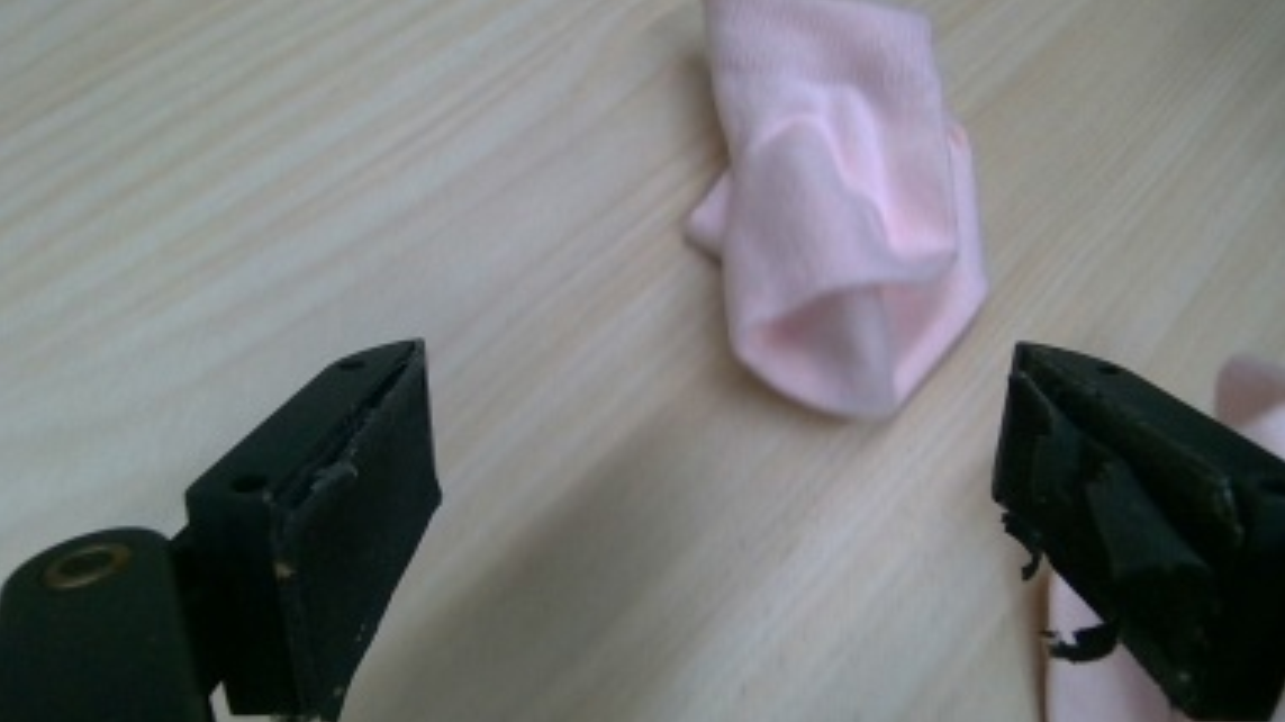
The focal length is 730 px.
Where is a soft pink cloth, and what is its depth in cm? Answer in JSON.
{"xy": [834, 217], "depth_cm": 14.7}
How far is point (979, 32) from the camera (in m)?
0.22
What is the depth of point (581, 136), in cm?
17.8
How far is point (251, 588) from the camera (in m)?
0.07
